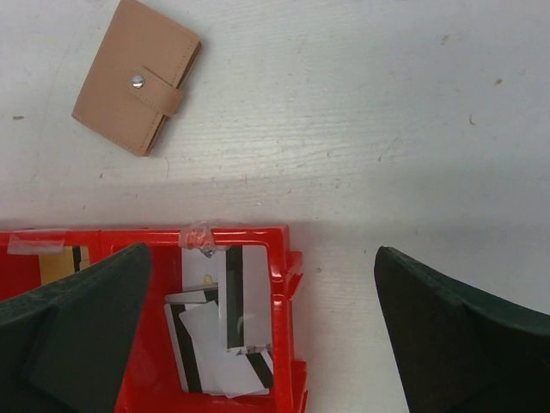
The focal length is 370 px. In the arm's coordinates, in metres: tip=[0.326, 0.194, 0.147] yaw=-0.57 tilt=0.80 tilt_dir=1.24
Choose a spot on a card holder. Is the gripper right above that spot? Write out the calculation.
Card holder: at (131, 95)
Going straight down, the gripper lands at: (307, 211)
Gap right in the picture: about -0.135 m
Gap up in the picture: about 0.089 m
Picture right, in the arm's axes = (cos(yaw), sin(yaw)) = (cos(-0.57), sin(-0.57)) = (0.842, -0.540)
Picture up, in the arm's axes = (-sin(yaw), cos(yaw)) = (0.540, 0.842)
Move = gap right * picture right + gap up * picture up = -0.135 * (0.842, -0.540) + 0.089 * (0.540, 0.842) = (-0.066, 0.148) m
Goal = tip + move = (0.326, 0.194) + (-0.066, 0.148) = (0.260, 0.342) m
Distance to move = sqrt((-0.066)^2 + 0.148^2) = 0.162 m
Lined up (within 0.02 m)? 0.162 >= 0.02, so no
